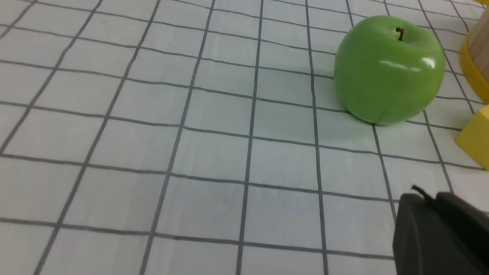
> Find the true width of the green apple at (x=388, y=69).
76 millimeters
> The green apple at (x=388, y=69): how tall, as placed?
69 millimeters
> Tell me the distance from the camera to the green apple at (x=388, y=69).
262 millimeters
